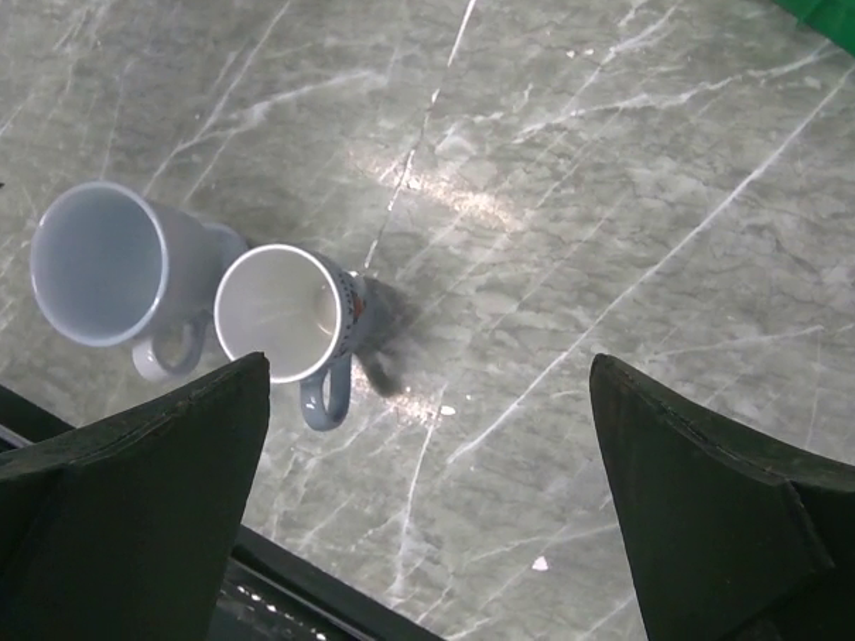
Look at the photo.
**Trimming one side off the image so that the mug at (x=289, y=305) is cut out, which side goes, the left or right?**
left

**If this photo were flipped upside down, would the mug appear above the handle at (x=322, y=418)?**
no

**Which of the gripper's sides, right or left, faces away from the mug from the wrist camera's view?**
right

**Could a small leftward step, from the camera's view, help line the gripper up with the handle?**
yes

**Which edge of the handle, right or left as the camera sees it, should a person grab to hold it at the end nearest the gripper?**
right

